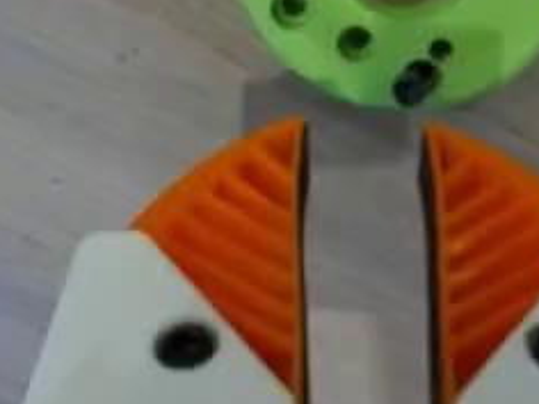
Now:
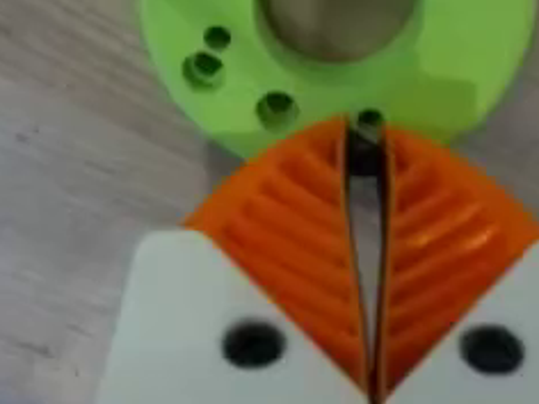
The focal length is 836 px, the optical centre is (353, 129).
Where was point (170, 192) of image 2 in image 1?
[251, 114]
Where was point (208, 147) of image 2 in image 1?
[288, 72]
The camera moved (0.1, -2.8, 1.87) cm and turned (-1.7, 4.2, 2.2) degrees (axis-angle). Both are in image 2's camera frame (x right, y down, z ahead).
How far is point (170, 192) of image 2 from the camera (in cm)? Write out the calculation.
Same point in image 1: (251, 114)
Lens distortion: small
With the camera's turn undone = (251, 114) rotated by (1.7, -4.2, -2.2) degrees = (187, 94)
Shift in y = 94 - 192 = -98 px
Pixels from centre = 94 - 129 = -35 px
Depth = (focal length * move down - pixels from centre * move ahead) / shift = (836 * (-2.8) - (-35) * 1.87) / (-98) = (-2340.8 - (-65.45)) / (-98) = -2275.35 / (-98) = 23.2 cm
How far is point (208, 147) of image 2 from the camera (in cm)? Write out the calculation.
Same point in image 1: (288, 72)
Lens distortion: small
With the camera's turn undone = (288, 72) rotated by (1.7, -4.2, -2.2) degrees = (223, 50)
Shift in y = 50 - 147 = -97 px
Pixels from centre = 50 - 129 = -79 px
Depth = (focal length * move down - pixels from centre * move ahead) / shift = (836 * (-2.8) - (-79) * 1.87) / (-97) = (-2340.8 - (-147.73)) / (-97) = -2193.07 / (-97) = 22.6 cm
